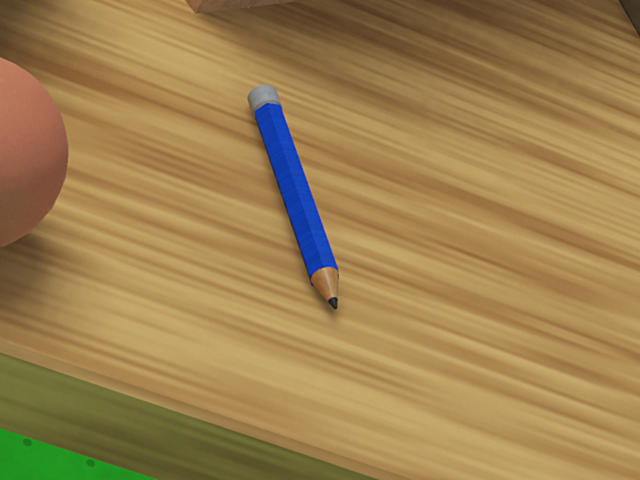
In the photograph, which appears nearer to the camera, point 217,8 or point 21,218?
point 21,218

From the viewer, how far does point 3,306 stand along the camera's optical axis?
1.557 ft

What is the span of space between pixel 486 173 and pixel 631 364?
3.15 inches

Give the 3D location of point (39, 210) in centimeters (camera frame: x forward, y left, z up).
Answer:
(46.3, 6.8, 0.7)

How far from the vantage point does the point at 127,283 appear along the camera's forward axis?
0.499m

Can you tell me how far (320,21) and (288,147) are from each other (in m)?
0.084

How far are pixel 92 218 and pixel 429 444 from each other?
108mm

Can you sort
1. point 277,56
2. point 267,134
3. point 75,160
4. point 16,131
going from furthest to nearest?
1. point 277,56
2. point 267,134
3. point 75,160
4. point 16,131

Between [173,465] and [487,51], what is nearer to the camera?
[173,465]

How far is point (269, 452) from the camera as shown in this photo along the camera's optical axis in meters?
0.486

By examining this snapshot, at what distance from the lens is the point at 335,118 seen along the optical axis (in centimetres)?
59.1

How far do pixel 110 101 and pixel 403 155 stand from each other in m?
0.098

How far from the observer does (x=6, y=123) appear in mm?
450

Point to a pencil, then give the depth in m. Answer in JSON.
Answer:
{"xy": [295, 192], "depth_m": 0.543}

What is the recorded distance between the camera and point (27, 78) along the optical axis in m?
0.463

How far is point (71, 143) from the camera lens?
1.736ft

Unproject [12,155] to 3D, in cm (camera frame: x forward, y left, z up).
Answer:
(45.0, 7.3, 2.0)

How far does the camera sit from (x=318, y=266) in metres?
0.525
